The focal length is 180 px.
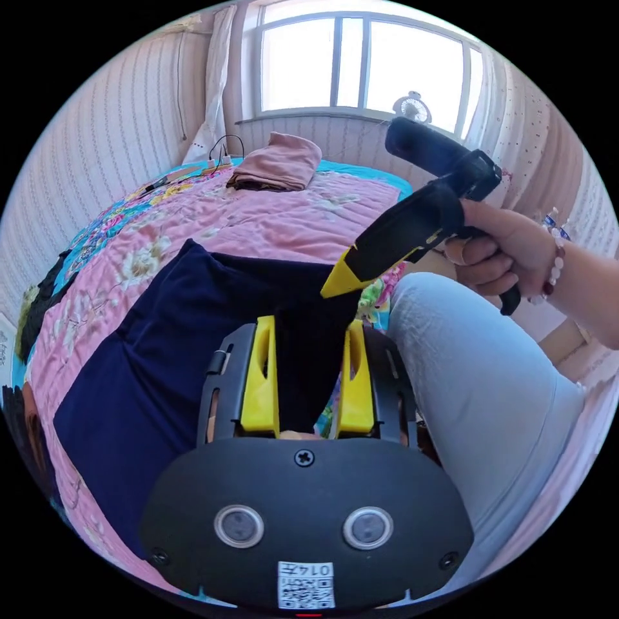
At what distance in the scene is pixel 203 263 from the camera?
0.234 metres

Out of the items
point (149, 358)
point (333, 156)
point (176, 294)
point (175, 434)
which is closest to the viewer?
point (175, 434)

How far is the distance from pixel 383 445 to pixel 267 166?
76.7cm

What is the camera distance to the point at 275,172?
51.1 centimetres

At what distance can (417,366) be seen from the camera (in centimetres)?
22.9

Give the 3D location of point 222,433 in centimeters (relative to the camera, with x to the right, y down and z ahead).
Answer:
(-3.4, 4.5, 5.6)

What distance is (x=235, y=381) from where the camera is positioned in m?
0.074

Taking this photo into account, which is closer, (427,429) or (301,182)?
(427,429)

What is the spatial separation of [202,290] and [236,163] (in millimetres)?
1149

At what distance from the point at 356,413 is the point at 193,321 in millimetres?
220

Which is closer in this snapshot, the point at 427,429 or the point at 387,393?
the point at 387,393

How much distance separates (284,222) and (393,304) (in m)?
0.282

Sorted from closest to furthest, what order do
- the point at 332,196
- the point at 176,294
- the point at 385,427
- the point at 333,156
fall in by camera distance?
the point at 385,427 → the point at 176,294 → the point at 332,196 → the point at 333,156

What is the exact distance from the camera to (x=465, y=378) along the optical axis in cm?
16.1

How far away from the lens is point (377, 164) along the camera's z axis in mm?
1099

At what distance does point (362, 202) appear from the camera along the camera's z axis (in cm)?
45.2

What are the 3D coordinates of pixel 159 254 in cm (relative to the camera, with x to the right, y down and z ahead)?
(-34.8, -14.1, 31.5)

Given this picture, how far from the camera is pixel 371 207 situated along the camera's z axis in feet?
1.441

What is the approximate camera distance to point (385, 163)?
1068 mm

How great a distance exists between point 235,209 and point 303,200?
18.6 centimetres

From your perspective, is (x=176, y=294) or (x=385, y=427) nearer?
(x=385, y=427)

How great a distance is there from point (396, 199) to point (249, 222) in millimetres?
500

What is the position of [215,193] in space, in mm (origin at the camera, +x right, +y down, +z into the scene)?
(-347, -439, 511)
